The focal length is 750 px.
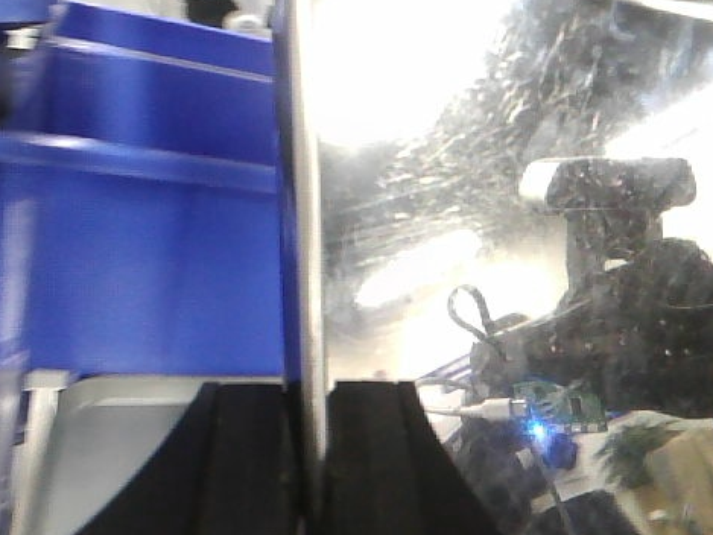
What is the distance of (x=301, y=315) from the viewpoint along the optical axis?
115 mm

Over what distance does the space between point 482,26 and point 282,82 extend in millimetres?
85

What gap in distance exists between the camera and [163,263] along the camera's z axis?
0.497m

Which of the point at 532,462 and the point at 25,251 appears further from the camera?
the point at 25,251

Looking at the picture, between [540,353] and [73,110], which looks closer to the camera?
[540,353]

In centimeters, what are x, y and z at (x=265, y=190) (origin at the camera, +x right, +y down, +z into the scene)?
(-6.0, -5.0, 48.7)

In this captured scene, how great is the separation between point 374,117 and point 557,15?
0.210 ft

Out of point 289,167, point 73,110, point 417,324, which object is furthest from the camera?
point 73,110

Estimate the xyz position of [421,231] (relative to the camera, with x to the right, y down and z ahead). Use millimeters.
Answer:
(16, -9, 186)

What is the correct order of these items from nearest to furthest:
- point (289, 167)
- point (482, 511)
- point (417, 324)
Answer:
point (482, 511) < point (289, 167) < point (417, 324)

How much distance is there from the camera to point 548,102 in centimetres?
20.4

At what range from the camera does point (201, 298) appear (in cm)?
52.2

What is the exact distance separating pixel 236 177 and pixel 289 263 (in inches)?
14.01

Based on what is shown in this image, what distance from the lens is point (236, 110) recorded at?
87.1 cm

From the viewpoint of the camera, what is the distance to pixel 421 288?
0.188 metres

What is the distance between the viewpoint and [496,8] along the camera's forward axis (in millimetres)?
197

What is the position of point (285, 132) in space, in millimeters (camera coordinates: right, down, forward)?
(-12, -23, 126)

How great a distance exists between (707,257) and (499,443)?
0.092m

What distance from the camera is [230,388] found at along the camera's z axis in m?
0.113

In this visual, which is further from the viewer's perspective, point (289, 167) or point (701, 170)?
point (701, 170)

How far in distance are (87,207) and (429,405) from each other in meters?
0.333

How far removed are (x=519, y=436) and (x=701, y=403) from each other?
6.5 cm

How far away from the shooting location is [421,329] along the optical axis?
189mm
